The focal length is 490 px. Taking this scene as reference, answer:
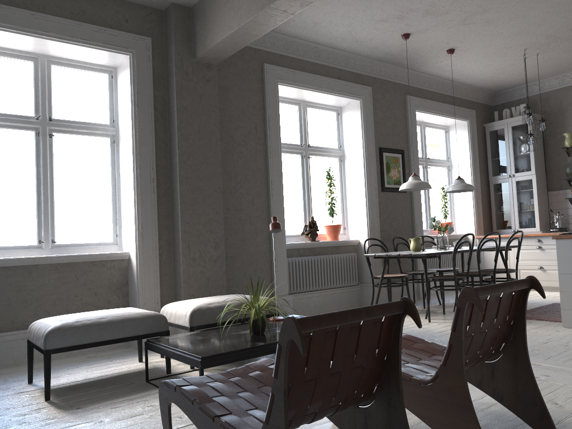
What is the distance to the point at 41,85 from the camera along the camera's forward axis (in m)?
4.55

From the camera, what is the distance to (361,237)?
6641 mm

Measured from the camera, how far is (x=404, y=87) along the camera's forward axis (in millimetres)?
7270

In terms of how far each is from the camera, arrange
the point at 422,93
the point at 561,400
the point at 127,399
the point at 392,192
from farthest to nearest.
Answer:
the point at 422,93 > the point at 392,192 > the point at 127,399 > the point at 561,400

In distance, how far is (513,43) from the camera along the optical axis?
6.33 meters

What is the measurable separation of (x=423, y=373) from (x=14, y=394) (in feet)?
8.98

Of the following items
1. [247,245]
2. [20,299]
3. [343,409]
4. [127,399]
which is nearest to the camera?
[343,409]

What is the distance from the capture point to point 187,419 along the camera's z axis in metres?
2.64

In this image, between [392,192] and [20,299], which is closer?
[20,299]

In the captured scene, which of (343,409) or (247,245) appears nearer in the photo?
(343,409)

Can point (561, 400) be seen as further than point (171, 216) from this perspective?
No

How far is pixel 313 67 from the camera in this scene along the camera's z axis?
20.3 ft

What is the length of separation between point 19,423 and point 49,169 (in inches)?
101

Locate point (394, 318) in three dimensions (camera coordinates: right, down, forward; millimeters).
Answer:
(298, 358, 1702)

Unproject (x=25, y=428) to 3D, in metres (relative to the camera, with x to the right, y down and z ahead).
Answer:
(-1.50, 1.14, 2.64)

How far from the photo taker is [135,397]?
308 cm

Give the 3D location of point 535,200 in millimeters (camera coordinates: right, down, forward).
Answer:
(3590, -215, 7788)

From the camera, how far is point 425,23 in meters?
5.59

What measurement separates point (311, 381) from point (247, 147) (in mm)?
4200

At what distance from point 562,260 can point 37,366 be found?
4685mm

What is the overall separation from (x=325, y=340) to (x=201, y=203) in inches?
140

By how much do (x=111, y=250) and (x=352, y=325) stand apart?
3846mm

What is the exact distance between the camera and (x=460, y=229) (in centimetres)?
835
